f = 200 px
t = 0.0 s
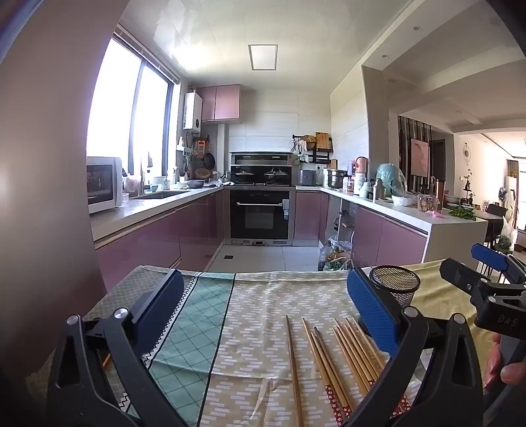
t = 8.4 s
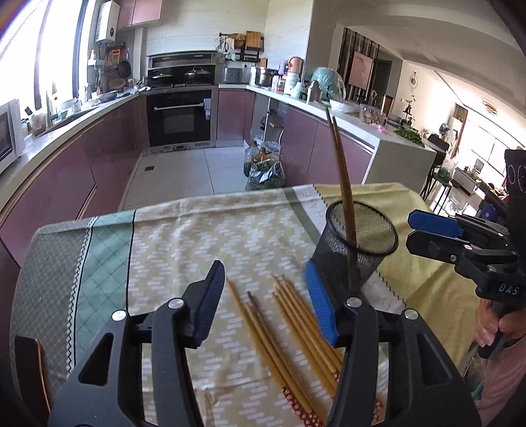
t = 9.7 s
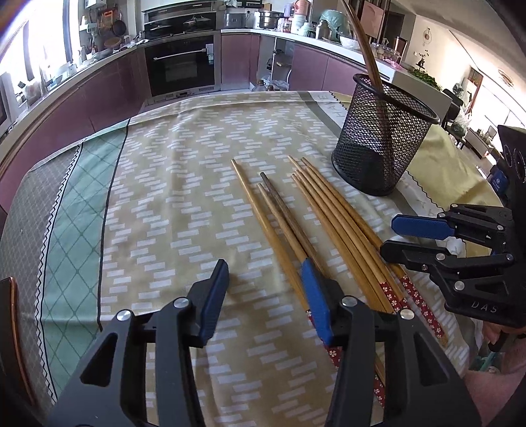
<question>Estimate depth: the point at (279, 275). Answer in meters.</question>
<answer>0.13</answer>
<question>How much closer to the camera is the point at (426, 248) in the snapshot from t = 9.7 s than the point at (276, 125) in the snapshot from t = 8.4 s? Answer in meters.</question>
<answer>1.51</answer>
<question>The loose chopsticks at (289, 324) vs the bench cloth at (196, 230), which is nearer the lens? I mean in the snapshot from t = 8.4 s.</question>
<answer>loose chopsticks</answer>
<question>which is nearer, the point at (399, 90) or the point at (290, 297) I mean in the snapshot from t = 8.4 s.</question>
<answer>point at (290, 297)</answer>
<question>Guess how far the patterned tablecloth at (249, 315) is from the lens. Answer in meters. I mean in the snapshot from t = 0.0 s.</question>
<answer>0.32</answer>
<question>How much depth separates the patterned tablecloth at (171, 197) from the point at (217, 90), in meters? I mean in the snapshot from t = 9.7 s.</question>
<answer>1.87</answer>
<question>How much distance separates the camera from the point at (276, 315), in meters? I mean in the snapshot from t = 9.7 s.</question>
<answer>0.11</answer>
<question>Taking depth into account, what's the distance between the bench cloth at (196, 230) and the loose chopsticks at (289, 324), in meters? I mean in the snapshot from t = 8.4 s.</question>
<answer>0.18</answer>
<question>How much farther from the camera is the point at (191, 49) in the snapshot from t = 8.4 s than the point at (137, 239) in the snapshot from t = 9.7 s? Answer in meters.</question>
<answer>1.70</answer>
